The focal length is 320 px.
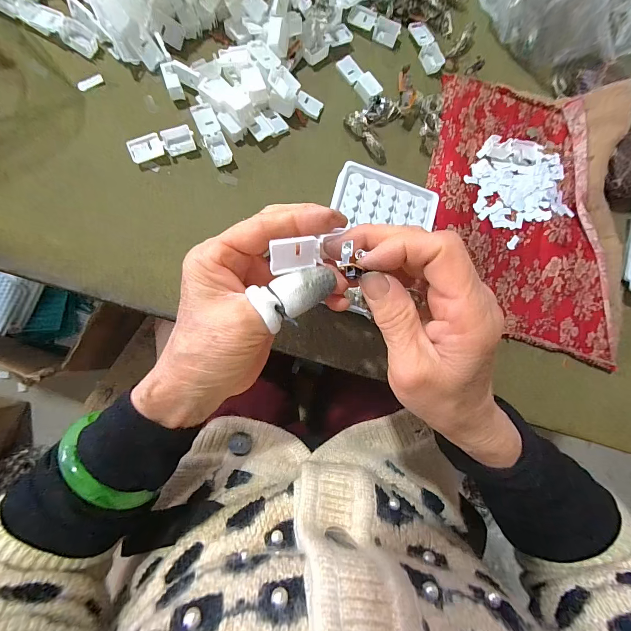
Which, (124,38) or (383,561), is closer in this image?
(383,561)

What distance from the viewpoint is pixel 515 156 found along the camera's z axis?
0.343 metres

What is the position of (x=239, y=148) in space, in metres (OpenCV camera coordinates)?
(-0.072, -0.159, 0.307)

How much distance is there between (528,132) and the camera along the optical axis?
35.4cm

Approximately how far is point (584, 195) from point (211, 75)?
394 millimetres

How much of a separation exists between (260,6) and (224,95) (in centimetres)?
8.8

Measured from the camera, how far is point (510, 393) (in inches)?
12.87

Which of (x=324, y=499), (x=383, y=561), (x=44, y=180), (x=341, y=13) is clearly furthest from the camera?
(x=341, y=13)

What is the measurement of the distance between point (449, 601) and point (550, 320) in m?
0.282

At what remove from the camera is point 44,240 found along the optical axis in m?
0.273

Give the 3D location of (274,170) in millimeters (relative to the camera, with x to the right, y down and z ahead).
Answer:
(-40, -140, 312)

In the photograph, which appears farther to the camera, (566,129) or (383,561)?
(566,129)

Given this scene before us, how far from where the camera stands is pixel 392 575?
0.160 m

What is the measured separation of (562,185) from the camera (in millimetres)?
356

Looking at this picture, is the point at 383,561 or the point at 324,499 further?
the point at 324,499

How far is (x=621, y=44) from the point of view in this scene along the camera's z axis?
1.222ft

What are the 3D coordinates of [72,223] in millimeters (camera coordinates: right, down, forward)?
(-209, -79, 277)

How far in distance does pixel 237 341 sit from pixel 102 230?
202mm

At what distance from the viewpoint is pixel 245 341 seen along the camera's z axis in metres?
0.171

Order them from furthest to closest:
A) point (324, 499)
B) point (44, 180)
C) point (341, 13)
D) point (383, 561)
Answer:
1. point (341, 13)
2. point (44, 180)
3. point (324, 499)
4. point (383, 561)

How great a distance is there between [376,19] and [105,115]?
0.292 meters

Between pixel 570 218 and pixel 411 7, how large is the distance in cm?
28.6

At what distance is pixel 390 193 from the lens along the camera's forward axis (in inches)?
11.80
